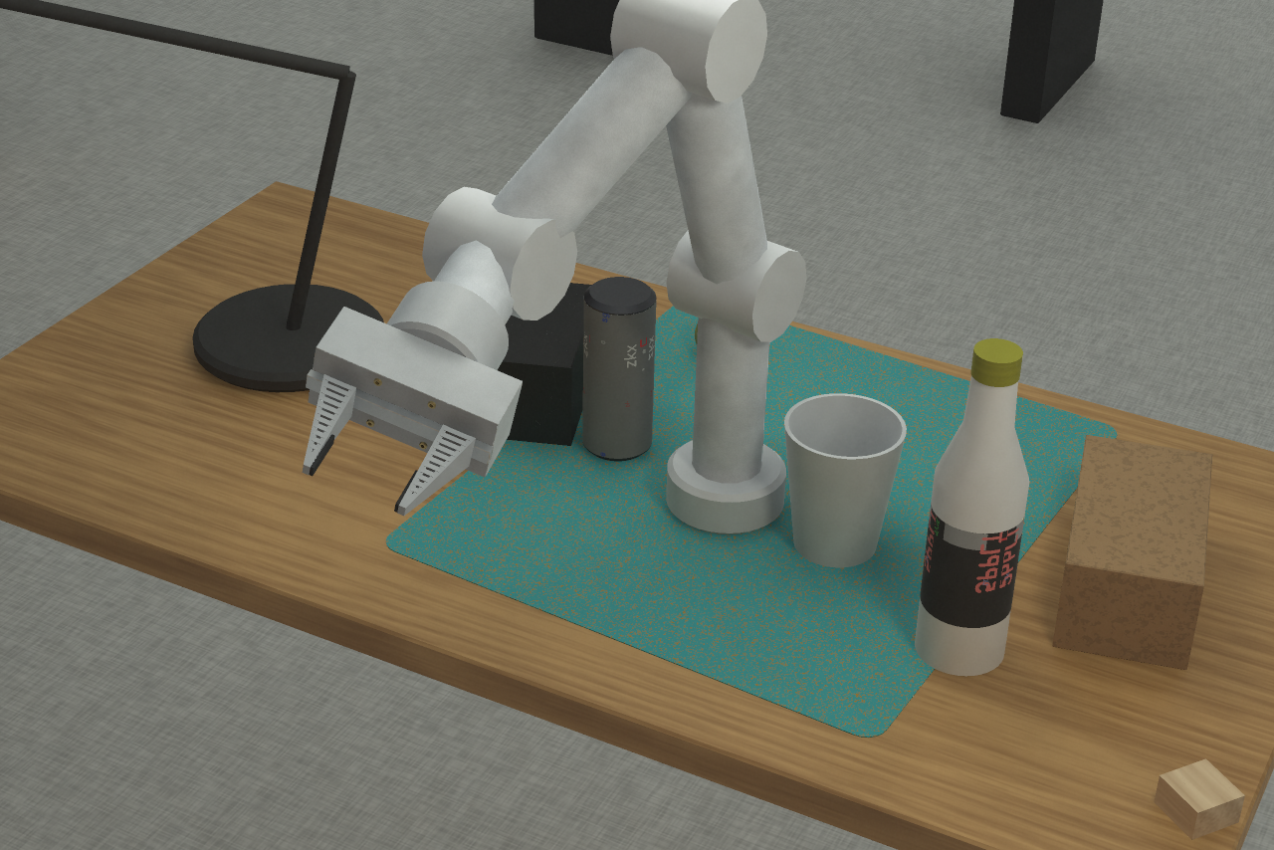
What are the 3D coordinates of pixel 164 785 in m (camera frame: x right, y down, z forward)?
(-0.574, 0.439, 2.587)

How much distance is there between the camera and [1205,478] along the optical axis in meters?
1.481

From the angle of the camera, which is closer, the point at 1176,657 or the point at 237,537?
the point at 1176,657

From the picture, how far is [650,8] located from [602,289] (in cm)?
31.1

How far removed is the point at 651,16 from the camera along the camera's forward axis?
1288 mm

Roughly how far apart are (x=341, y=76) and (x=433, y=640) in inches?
17.98

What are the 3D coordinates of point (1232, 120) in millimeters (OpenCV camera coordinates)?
(1207, -616, 4312)

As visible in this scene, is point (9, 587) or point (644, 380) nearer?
point (644, 380)

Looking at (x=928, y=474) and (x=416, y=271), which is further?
(x=416, y=271)

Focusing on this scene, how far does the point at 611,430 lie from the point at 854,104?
2.867 m

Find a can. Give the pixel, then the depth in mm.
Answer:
(618, 367), 1560 mm

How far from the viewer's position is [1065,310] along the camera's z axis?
143.10 inches

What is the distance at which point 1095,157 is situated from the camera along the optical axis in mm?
4150

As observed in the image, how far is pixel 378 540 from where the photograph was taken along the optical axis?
1517 millimetres

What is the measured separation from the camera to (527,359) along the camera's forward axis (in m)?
1.595

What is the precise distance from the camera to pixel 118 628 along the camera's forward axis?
2.843 metres

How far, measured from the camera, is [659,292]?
1.834 metres

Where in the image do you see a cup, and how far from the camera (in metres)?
(841, 486), 1.452 metres

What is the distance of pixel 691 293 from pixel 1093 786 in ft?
1.378
